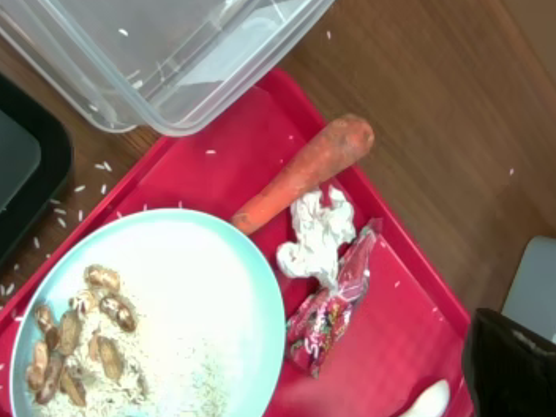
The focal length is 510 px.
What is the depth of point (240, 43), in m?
0.313
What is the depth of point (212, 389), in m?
0.354
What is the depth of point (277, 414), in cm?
38.8
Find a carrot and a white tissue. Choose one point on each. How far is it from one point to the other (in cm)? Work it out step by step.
Carrot: pixel (338, 146), depth ≈ 36.1 cm
White tissue: pixel (321, 223), depth ≈ 36.8 cm
Offset across the image ≈ 5.6 cm
Depth offset = 36.8 − 36.1 = 0.7 cm
Distance = √(offset across the image² + depth offset²) = √(5.6² + 0.7²) = 5.6 cm
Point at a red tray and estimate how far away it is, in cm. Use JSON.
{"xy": [398, 348], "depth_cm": 45.3}
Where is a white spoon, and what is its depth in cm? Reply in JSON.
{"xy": [427, 411], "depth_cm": 45.3}
